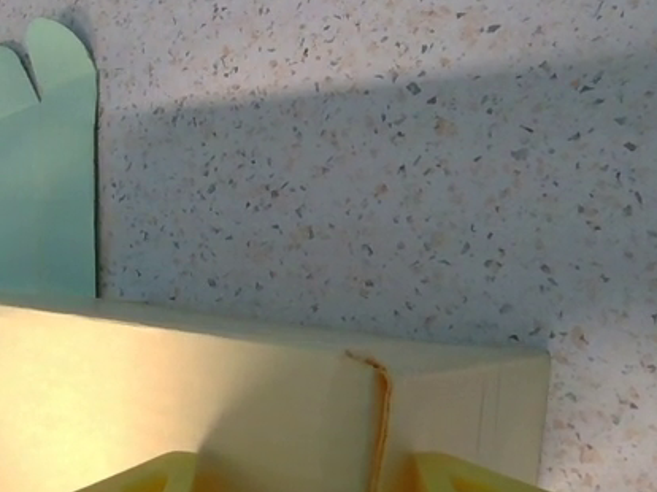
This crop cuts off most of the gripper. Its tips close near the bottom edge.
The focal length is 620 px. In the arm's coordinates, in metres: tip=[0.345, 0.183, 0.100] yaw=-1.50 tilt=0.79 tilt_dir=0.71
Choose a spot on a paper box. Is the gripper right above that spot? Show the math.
Paper box: pixel (3, 405)
Going straight down, the gripper lands at: (309, 487)
Gap right in the image ≈ -0.065 m
Gap up in the image ≈ 0.011 m
Image right, in the arm's axes = (cos(yaw), sin(yaw)) = (cos(-1.50), sin(-1.50)) = (0.071, -0.997)
Image up, in the arm's axes = (-sin(yaw), cos(yaw)) = (0.997, 0.071)
Move = gap right × image right + gap up × image up = -0.065 × (0.071, -0.997) + 0.011 × (0.997, 0.071) = (0.006, 0.066) m
Goal = tip + move = (0.345, 0.183) + (0.006, 0.066) = (0.351, 0.249) m
Distance to move = √(0.006² + 0.066²) = 0.066 m
Lined up (within 0.02 m)? 0.066 ≥ 0.02, so no
